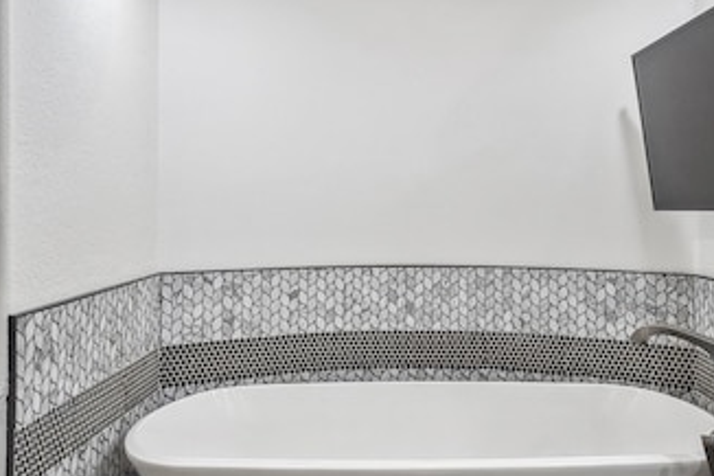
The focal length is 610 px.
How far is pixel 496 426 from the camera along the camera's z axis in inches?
81.4

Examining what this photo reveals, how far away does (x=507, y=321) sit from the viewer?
86.7 inches

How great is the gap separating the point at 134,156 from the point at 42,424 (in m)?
0.89

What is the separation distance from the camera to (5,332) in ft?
4.76

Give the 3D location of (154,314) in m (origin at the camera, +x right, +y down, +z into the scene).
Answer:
(-0.69, 0.26, 2.22)

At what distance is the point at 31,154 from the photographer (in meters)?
1.52

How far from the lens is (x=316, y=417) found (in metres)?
2.11

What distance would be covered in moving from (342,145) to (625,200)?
3.44 feet

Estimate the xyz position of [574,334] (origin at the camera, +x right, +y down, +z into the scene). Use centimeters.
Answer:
(79, 34, 215)

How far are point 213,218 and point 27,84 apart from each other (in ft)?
2.86

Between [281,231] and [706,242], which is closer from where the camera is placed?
[706,242]

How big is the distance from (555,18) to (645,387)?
1.35 meters

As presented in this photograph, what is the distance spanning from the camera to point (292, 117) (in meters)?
2.26

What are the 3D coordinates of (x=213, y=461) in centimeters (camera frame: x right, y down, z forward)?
(-32, 51, 146)

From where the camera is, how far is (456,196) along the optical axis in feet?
7.32

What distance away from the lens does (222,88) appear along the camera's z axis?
2260 mm

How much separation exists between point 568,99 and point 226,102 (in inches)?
49.3

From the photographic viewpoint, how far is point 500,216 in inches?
87.2

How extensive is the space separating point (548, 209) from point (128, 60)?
1.53m
